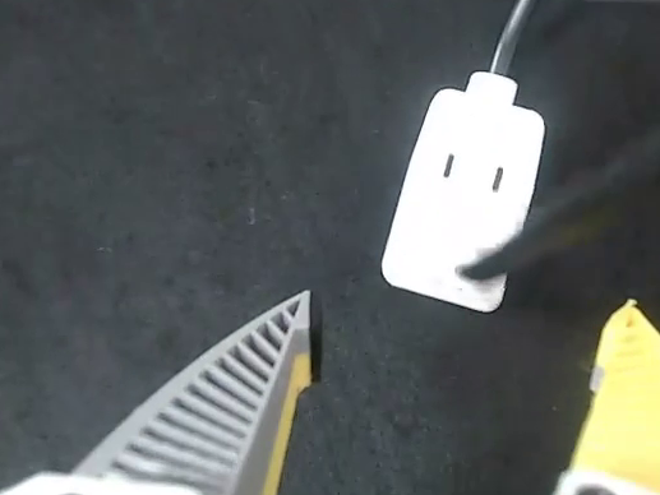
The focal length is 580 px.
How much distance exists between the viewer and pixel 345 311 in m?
0.16

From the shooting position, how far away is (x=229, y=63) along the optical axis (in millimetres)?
159

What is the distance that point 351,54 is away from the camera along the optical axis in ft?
0.51

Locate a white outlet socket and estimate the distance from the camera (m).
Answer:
[465, 214], 0.133 m

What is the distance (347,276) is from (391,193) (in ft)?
0.08

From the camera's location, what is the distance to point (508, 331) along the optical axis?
15.6 centimetres

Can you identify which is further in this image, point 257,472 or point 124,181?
point 124,181

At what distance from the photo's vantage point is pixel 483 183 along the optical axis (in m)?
0.13

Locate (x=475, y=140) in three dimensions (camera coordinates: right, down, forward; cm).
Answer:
(3.4, -2.5, 13.2)

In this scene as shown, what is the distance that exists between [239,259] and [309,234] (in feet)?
0.07

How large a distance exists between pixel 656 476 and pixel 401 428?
0.09 metres

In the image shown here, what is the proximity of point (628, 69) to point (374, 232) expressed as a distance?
79 millimetres

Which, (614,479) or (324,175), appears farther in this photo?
(324,175)

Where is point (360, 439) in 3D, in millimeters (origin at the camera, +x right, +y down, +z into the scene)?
(8, 53, 162)

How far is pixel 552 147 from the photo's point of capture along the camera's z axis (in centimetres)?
15.1

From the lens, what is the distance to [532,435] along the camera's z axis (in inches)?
6.19

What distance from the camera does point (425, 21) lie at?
15.2 cm
